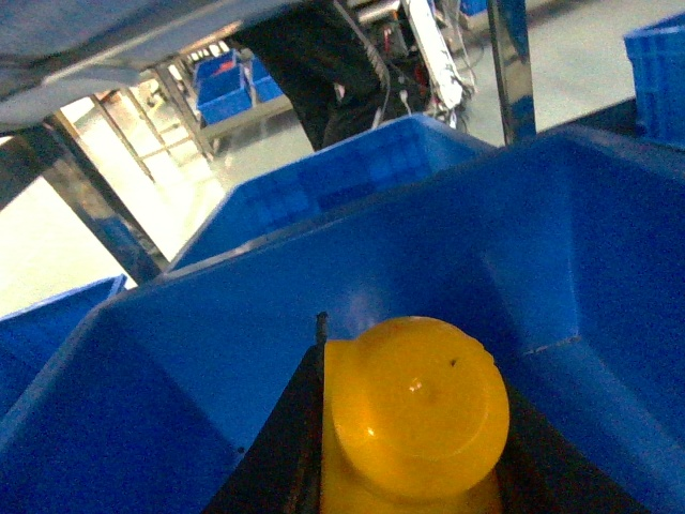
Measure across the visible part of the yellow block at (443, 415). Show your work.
Physical size ~ 2.9 cm
Opposite edges: (323, 415), (508, 415)
Apparent size = 508 - 323 = 185 px
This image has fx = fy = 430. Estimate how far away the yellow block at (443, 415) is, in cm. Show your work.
Depth = focal length * physical size / apparent size = 430 * 2.9 / 185 = 6.7 cm
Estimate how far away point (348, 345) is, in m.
0.074
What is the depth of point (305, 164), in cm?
70.5
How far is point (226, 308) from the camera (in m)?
0.317
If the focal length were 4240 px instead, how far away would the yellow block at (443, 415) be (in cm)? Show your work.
Depth = focal length * physical size / apparent size = 4240 * 2.9 / 185 = 66.5 cm
